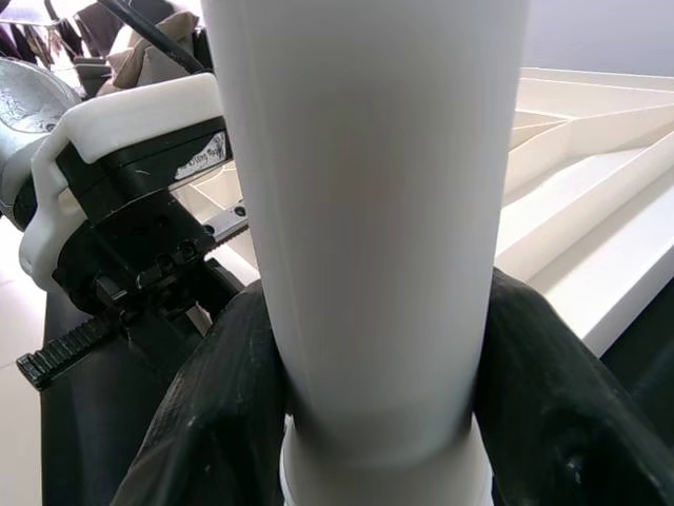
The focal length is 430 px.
1. What depth would a depth sensor at the camera report for the spot at (453,483) in cm? No need to be exact. Digits only.
7
2. What depth would a depth sensor at the camera report for the spot at (464,354) in cm? No need to be exact. Digits only.
6
3. What depth would a depth sensor at the camera report for the spot at (486,407) in cm? No need to be exact. Digits only.
7
4. What depth would a depth sensor at the camera report for the spot at (133,119) in cm? No need to be exact. Digits only.
11
5. What depth would a depth sensor at the camera report for the spot at (458,393) in cm? No need to be exact. Digits only.
7
6. What depth would a depth sensor at the camera report for the spot at (171,267) in cm? No need to be exact. Digits only.
14
7. Taking 10 cm as the threshold, is the spot at (171,200) beyond it from the camera? Return a boolean.
true
